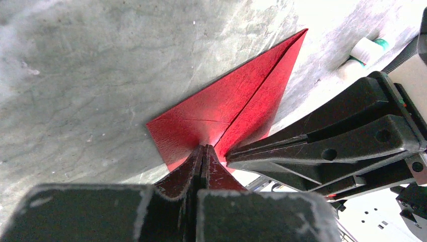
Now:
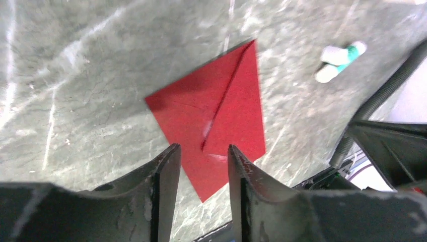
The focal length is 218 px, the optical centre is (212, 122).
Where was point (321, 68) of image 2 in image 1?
[345, 62]
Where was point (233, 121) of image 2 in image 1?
[247, 128]
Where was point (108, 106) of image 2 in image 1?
[79, 142]
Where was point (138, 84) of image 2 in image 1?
[137, 103]
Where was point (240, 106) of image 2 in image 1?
[260, 112]
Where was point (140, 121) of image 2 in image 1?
[133, 150]
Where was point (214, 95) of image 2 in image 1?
[238, 103]
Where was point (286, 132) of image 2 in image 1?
hidden
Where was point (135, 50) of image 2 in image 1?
[142, 46]
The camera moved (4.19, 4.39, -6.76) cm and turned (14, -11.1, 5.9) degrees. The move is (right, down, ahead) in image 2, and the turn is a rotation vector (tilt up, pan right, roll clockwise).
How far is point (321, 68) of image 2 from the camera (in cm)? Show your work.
Same point in image 1: (345, 62)
Lens distortion: small
With the camera's turn undone = (345, 62) rotated by (-14, 11.1, -5.9) degrees = (398, 95)
Shift in x = 398 − 321 = 77 px
Pixels from centre = 398 − 212 = 186 px
Depth = (focal length × move right − pixels from centre × move ahead) / shift = (218 × 4.19 − 186 × (-6.76)) / 77 = (913.42 − (-1257.36)) / 77 = 2170.78 / 77 = 28.2 cm
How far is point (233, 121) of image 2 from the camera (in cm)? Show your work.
Same point in image 1: (247, 128)
Lens distortion: small
With the camera's turn undone = (247, 128) rotated by (-14, 11.1, -5.9) degrees = (298, 178)
Shift in x = 298 − 233 = 65 px
Pixels from centre = 298 − 212 = 86 px
Depth = (focal length × move right − pixels from centre × move ahead) / shift = (218 × 4.19 − 86 × (-6.76)) / 65 = (913.42 − (-581.36)) / 65 = 1494.78 / 65 = 23.0 cm
